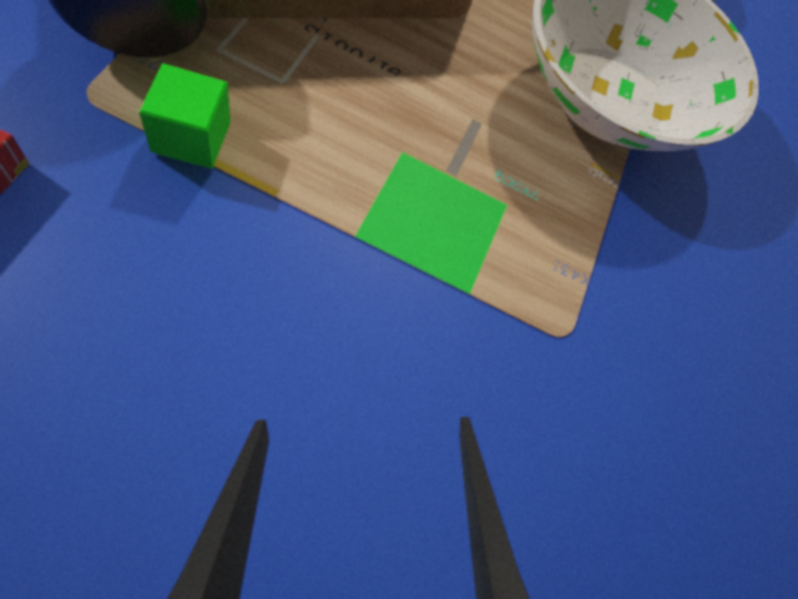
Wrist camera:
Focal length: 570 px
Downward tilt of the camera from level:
64 deg
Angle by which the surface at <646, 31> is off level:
48 deg
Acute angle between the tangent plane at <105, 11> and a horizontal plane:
90 deg
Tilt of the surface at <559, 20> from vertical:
41 deg
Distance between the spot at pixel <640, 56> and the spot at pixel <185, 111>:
34.7 centimetres
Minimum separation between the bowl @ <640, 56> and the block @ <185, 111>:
19.6 centimetres
